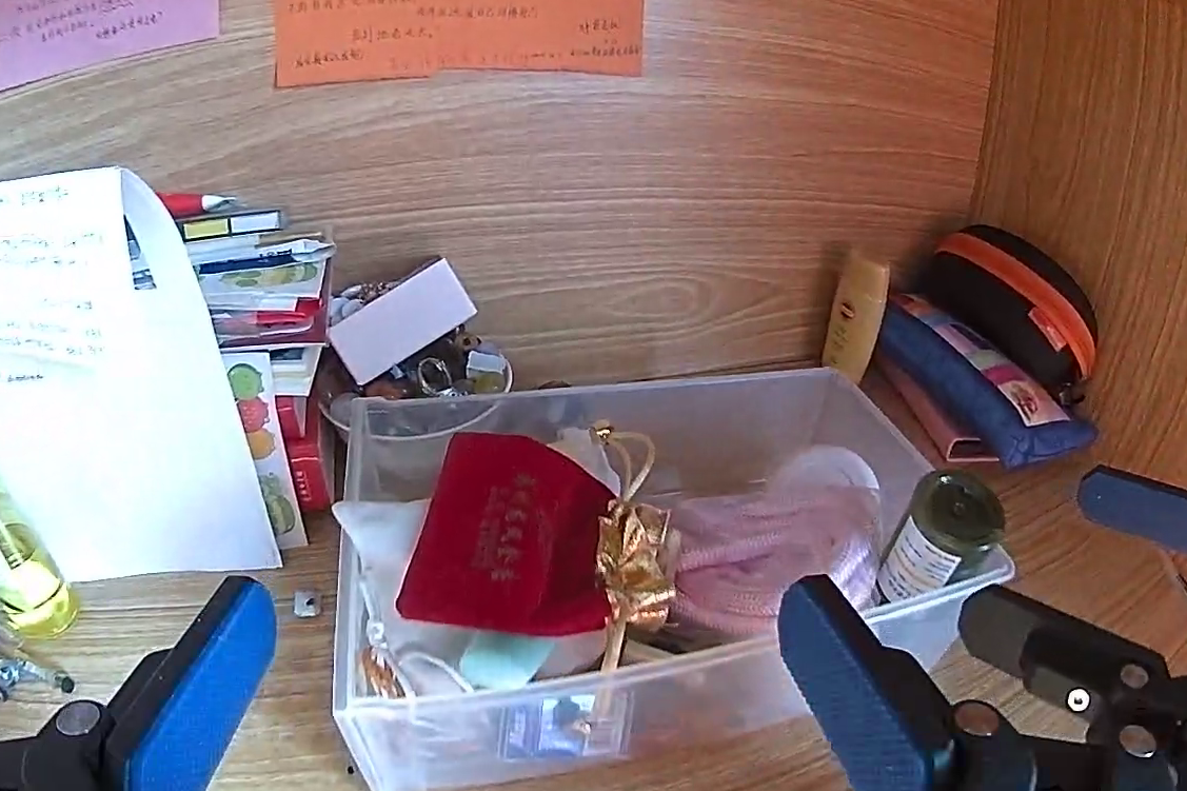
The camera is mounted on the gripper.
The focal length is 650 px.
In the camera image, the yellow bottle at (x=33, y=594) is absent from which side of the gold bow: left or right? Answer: Right
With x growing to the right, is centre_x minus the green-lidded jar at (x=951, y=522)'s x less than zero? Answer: Yes
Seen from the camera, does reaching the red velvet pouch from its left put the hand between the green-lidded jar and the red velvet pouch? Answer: No
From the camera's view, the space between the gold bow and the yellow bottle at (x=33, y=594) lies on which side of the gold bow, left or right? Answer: Left
